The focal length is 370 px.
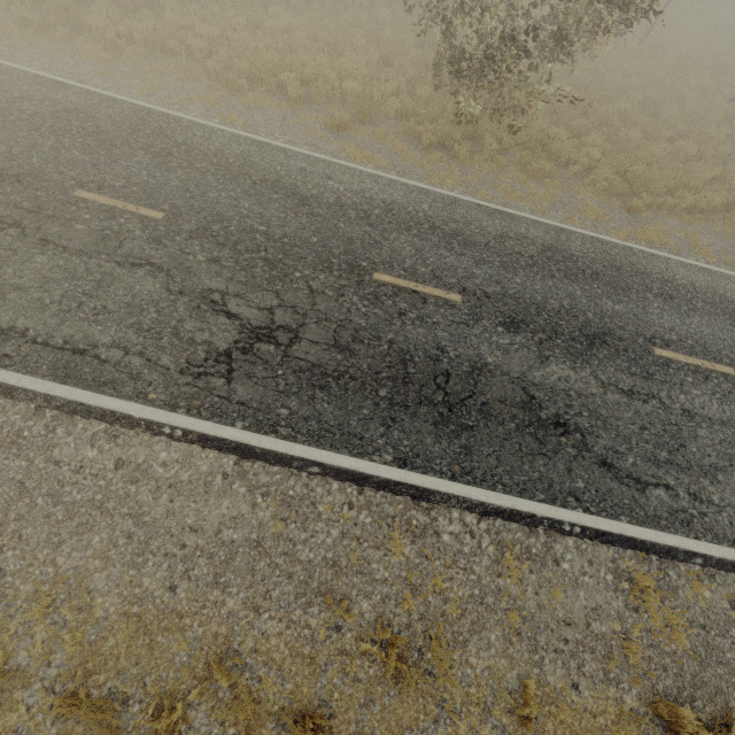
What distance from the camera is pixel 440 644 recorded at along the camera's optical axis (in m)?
4.10

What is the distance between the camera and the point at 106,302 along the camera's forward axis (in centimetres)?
579

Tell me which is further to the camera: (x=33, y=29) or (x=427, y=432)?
(x=33, y=29)

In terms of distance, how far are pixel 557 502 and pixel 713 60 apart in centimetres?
2814

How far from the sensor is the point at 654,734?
4398 mm

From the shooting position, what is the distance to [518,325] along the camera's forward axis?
709 cm

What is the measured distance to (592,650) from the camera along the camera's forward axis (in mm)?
4734

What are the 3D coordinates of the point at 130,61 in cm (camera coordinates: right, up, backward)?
(-647, 835, -1002)

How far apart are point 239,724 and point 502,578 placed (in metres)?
3.46

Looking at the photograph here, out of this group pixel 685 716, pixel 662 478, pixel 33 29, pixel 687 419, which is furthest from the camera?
pixel 33 29

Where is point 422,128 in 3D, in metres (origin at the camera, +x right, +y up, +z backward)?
(1.56, 6.86, -10.52)

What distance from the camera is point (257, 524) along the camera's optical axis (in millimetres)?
4789

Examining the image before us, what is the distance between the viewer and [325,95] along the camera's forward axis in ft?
34.7

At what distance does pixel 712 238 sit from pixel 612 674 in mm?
12021

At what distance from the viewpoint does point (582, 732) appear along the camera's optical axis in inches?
169

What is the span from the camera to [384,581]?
4711mm

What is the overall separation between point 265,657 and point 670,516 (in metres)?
6.12

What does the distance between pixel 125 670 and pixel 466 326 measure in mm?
6608

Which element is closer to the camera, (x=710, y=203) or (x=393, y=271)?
(x=393, y=271)

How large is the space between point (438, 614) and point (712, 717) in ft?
12.0

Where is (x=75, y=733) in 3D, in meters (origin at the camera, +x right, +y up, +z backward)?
(-2.86, -3.57, -3.59)

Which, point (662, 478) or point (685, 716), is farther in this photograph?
point (662, 478)

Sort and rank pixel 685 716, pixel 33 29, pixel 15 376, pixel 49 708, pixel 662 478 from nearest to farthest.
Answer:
pixel 49 708, pixel 685 716, pixel 15 376, pixel 662 478, pixel 33 29
